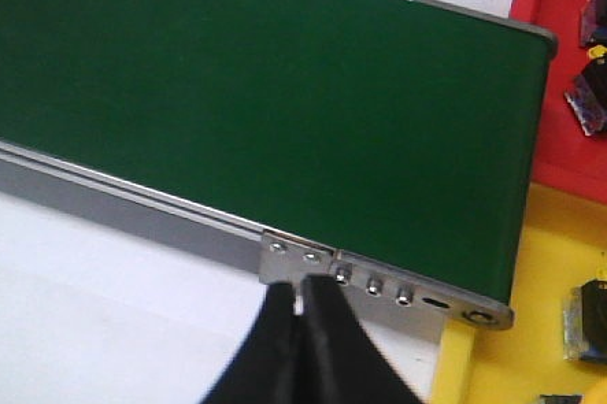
L/R offset from the gripper to the yellow tray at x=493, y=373: 3.7 in right
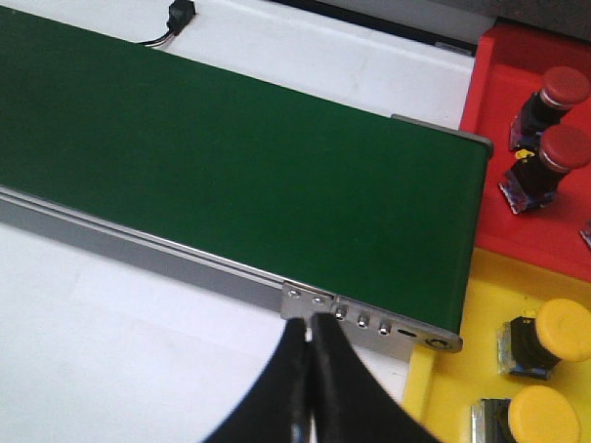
L/R offset from the gripper to the yellow button at x=545, y=426: 4.8 in right
